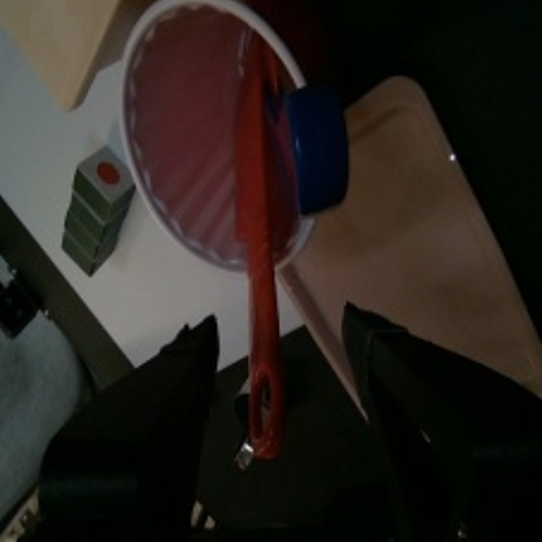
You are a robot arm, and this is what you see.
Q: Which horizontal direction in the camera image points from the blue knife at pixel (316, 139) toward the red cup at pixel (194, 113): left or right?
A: Left.
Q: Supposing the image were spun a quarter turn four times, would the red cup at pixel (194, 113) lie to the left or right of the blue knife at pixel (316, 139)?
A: Left.
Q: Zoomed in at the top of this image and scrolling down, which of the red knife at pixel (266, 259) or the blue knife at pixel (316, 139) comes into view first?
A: The blue knife.
